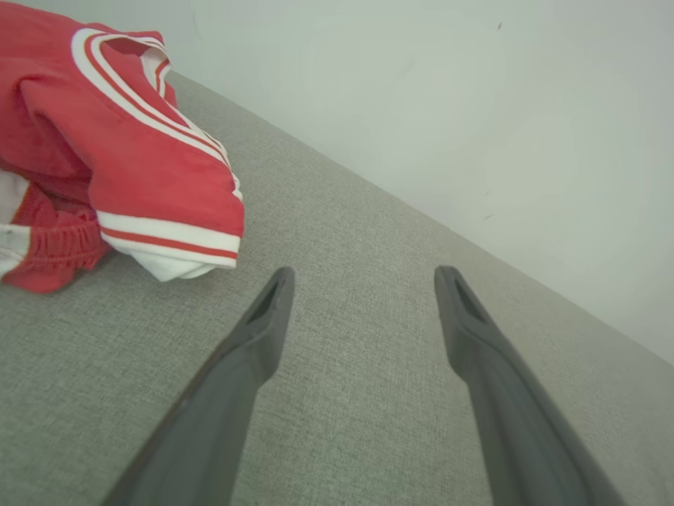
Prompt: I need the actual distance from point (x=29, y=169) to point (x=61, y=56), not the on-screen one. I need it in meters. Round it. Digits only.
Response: 0.07

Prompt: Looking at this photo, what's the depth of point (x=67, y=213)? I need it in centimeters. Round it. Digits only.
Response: 19

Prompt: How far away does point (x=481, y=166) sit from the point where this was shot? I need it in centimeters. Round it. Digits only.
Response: 59

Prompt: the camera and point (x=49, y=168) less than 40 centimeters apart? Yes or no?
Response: Yes.

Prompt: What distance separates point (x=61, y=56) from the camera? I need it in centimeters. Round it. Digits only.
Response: 20

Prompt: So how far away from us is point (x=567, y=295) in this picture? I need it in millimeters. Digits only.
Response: 683

